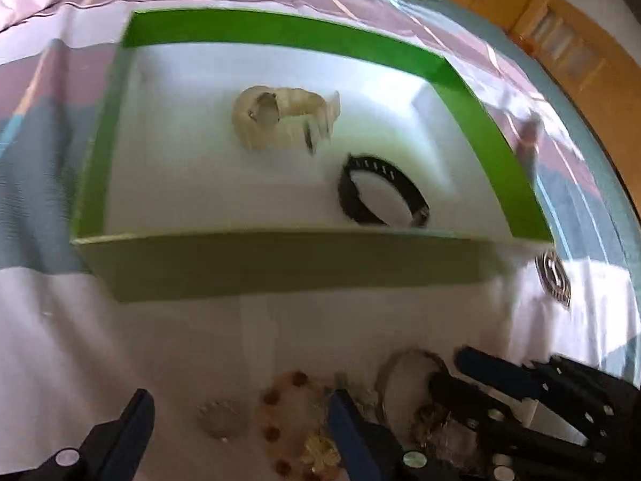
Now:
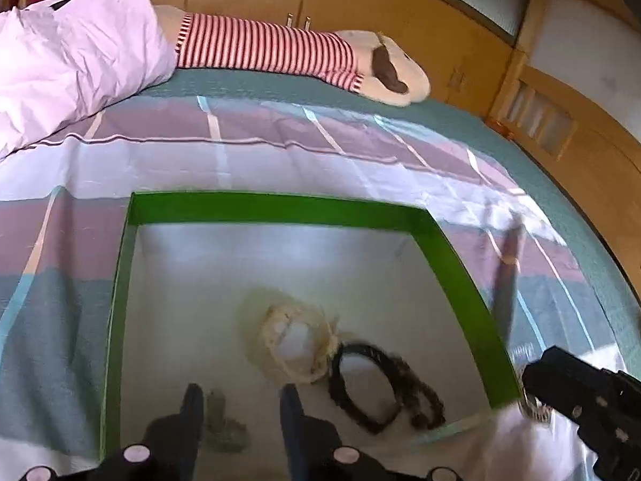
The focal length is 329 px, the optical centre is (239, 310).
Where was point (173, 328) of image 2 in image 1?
[172, 137]
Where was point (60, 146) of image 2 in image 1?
[55, 14]
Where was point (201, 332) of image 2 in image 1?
[202, 139]
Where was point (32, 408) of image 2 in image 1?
[13, 230]
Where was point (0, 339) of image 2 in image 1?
out of view
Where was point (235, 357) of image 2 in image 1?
[240, 162]
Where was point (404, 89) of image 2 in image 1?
out of view
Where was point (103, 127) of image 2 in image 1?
out of view
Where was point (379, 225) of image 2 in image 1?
[394, 64]
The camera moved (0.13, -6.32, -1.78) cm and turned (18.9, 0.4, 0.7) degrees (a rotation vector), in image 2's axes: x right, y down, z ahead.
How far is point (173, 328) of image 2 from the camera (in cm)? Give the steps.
Match in image 1: (172, 137)
Lens distortion: too large to triangulate
Depth ≈ 25.5 cm
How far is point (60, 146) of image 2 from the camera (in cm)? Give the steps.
Match in image 1: (55, 14)
Lens distortion: too large to triangulate
Depth ≈ 40.4 cm
